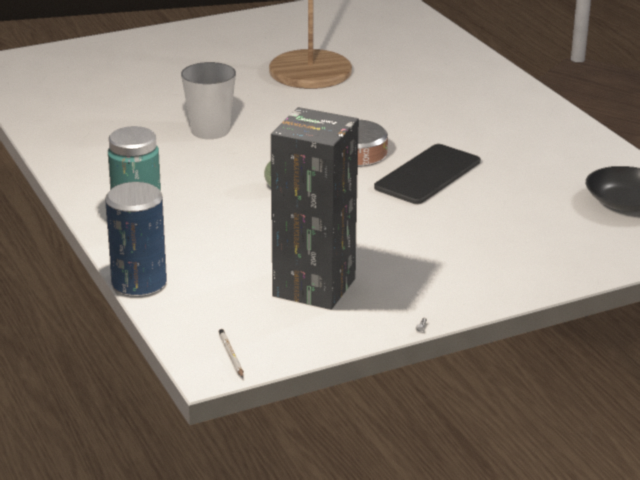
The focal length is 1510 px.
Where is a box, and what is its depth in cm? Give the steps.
Pixel: (314, 206)
Opposite edges: (311, 304), (315, 110)
Span in the image = √((315 − 311)² + (304 − 110)²) = 194 px
Physical span ≈ 22.6 cm
Depth = focal length × physical span / span in the image = 1510 × 22.6 / 194 = 175.9 cm
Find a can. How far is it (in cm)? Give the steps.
Pixel: (136, 239)
Opposite edges: (132, 182), (140, 296)
Span in the image = √((140 − 132)² + (296 − 182)²) = 114 px
Physical span ≈ 13.4 cm
Depth = focal length × physical span / span in the image = 1510 × 13.4 / 114 = 177.5 cm
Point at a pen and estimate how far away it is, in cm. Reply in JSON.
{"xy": [231, 352], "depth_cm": 166.9}
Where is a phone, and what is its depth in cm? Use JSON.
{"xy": [427, 173], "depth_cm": 203.8}
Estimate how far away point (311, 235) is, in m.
1.718
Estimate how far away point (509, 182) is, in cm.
203.5
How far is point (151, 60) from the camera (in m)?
2.383
